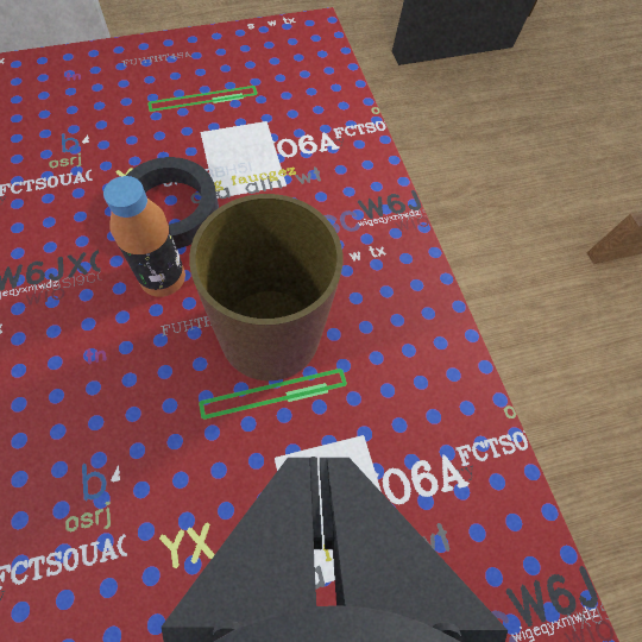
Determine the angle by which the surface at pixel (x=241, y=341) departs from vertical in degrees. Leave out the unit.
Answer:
2
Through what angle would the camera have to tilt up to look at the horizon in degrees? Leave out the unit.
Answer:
65
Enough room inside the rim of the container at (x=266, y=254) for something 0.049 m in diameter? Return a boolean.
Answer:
true
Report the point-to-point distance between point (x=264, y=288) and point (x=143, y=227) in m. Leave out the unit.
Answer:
0.136
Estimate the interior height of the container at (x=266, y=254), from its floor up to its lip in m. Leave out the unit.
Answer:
0.138
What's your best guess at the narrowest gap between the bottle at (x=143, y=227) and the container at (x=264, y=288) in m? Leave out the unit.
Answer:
0.052
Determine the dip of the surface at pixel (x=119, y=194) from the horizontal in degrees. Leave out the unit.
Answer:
0
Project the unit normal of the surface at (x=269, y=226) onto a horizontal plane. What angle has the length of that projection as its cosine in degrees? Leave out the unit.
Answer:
2
